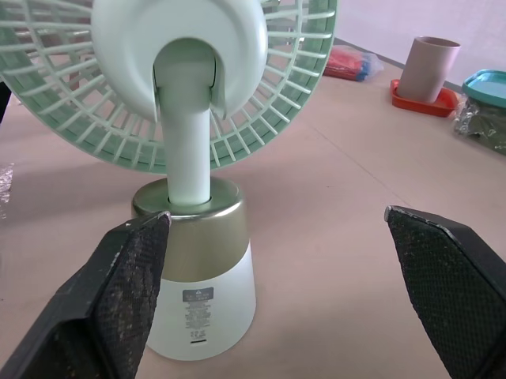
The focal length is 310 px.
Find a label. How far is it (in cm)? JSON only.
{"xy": [198, 299], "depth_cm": 15.6}
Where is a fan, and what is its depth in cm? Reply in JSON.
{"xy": [225, 70], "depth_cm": 8.9}
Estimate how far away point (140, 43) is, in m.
0.080
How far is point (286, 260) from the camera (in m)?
0.242
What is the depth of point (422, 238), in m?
0.080
